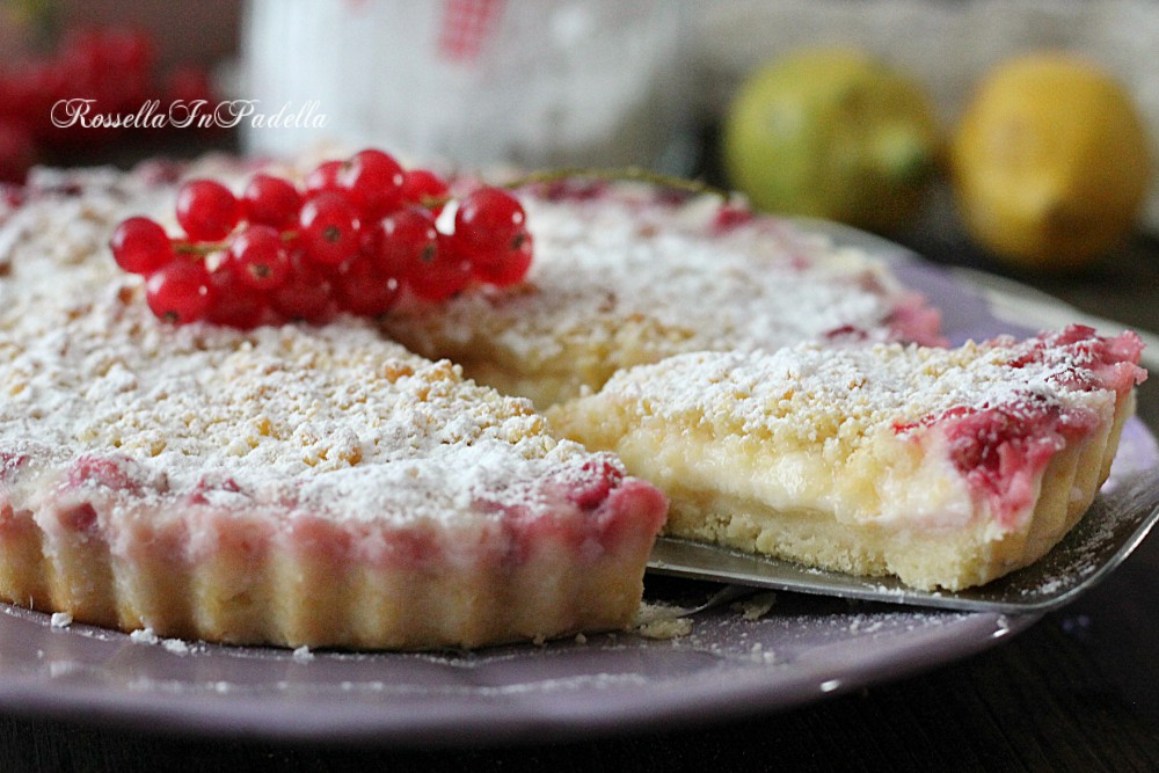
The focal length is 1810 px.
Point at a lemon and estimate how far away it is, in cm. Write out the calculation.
Position in the image: (832, 138)
Opposite edges: (726, 119), (937, 157)
Span in pixels = √((937 − 726)² + (157 − 119)²) = 214 px
True span ≈ 6.0 cm
Distance = focal length × true span / span in pixels = 1810 × 6.0 / 214 = 50.7 cm
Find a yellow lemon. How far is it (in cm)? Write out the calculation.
Position in the image: (1049, 162)
Opposite edges: (1044, 267), (1056, 53)
Span in pixels = √((1056 − 1044)² + (267 − 53)²) = 214 px
True span ≈ 5.7 cm
Distance = focal length × true span / span in pixels = 1810 × 5.7 / 214 = 48.2 cm
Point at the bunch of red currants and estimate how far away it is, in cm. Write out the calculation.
Position in the image: (322, 243)
Opposite edges: (117, 261), (524, 226)
Span in pixels = √((524 − 117)² + (261 − 226)²) = 409 px
True span ≈ 7.4 cm
Distance = focal length × true span / span in pixels = 1810 × 7.4 / 409 = 32.7 cm
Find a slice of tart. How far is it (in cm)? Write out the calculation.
Position in the image: (877, 447)
Opposite edges: (567, 434), (1114, 447)
Span in pixels = √((1114 − 567)² + (447 − 434)²) = 547 px
True span ≈ 8.6 cm
Distance = focal length × true span / span in pixels = 1810 × 8.6 / 547 = 28.5 cm
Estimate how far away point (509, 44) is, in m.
0.469
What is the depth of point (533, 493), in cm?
26.9
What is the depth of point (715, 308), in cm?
34.4
